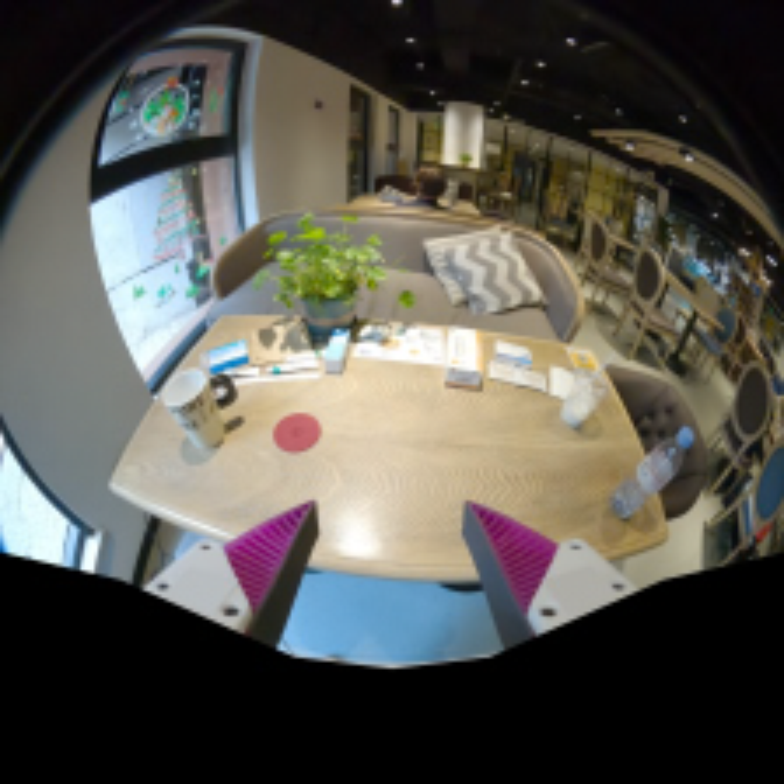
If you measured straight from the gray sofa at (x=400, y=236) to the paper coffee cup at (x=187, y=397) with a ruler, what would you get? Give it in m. 1.391m.
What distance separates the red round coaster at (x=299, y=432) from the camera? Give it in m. 0.540m.
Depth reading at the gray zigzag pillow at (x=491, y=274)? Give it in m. 1.295m.
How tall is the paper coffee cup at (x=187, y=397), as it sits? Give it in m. 0.129m.
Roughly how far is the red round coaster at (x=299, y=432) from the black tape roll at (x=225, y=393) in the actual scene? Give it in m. 0.162m.
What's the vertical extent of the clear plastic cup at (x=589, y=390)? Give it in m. 0.104m.
